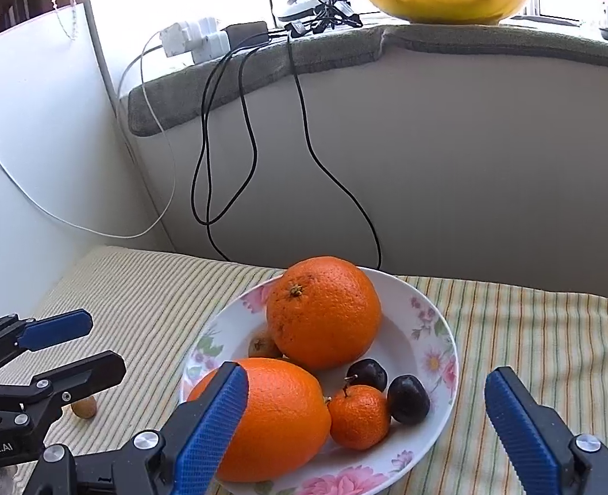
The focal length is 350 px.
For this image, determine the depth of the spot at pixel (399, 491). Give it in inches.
6.1 in
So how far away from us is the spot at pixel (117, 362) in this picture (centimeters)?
15.8 cm
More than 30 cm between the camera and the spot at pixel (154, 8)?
yes
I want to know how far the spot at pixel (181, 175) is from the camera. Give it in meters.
0.530 m
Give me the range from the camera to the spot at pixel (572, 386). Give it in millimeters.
165 mm
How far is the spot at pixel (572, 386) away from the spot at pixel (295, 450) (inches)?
7.0 in
